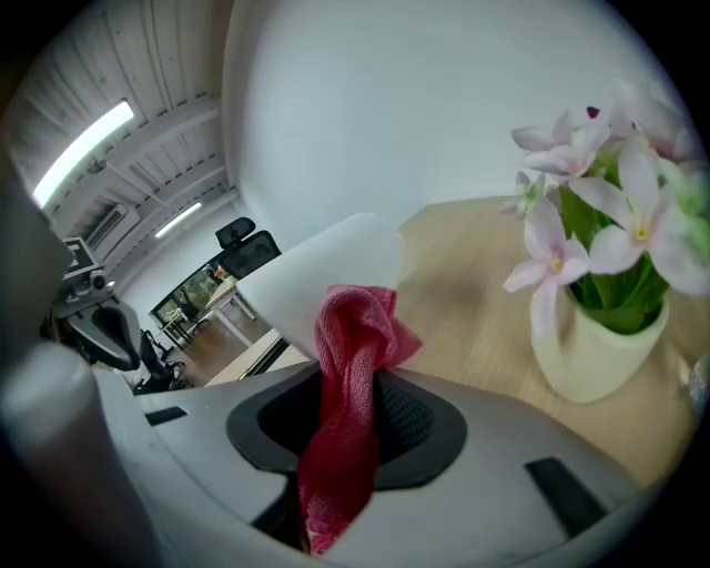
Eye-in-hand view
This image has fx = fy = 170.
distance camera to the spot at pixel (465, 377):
134 mm
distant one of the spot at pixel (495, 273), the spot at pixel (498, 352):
the spot at pixel (495, 273)
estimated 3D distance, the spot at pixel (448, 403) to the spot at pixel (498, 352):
142 mm
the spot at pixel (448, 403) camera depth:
54 mm
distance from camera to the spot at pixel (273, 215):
2153 mm
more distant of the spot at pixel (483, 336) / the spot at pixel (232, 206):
the spot at pixel (232, 206)
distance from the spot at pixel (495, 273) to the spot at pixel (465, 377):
177 mm
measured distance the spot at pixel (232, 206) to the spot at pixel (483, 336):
5121 mm
